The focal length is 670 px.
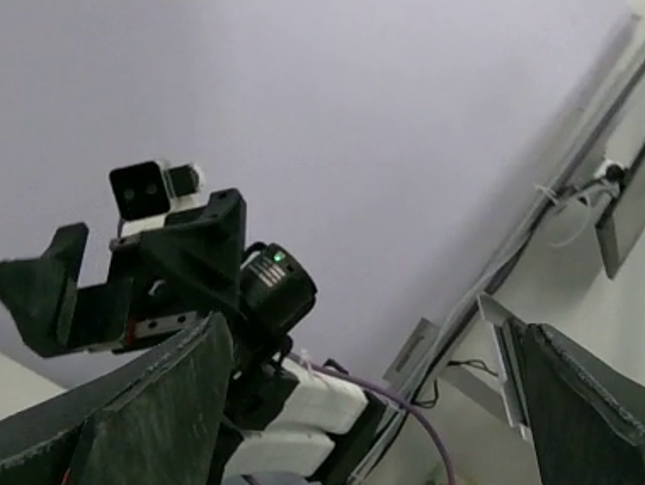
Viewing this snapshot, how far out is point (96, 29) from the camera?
81.7 centimetres

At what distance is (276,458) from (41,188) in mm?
435

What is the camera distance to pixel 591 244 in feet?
3.254

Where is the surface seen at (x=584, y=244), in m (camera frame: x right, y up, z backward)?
(0.406, -0.003, -0.995)

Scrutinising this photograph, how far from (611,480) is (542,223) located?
82.8 cm

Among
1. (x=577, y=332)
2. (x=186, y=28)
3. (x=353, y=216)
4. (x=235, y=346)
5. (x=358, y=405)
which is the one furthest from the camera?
(x=577, y=332)

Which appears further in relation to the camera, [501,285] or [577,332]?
[577,332]

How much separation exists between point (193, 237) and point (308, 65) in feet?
1.605

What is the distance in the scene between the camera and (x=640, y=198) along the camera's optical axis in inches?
32.29

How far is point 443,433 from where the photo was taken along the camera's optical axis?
970mm

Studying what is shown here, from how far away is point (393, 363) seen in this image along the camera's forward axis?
910mm

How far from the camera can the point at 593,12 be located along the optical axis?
893 mm

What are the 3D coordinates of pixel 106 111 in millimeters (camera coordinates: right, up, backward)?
(-256, 156, -832)

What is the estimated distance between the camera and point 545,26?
2.903ft

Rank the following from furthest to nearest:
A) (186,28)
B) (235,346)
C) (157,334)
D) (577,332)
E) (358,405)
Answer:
1. (577,332)
2. (186,28)
3. (358,405)
4. (235,346)
5. (157,334)

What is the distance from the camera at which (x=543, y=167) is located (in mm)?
914

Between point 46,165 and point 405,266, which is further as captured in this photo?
point 405,266

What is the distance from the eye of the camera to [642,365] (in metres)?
1.050

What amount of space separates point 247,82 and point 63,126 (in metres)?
0.222

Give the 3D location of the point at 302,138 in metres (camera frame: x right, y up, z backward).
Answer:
(-0.024, 0.132, -0.863)

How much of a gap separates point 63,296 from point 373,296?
1.703 ft

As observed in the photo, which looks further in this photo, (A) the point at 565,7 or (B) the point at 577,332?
(B) the point at 577,332

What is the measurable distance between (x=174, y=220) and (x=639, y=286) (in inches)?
32.53
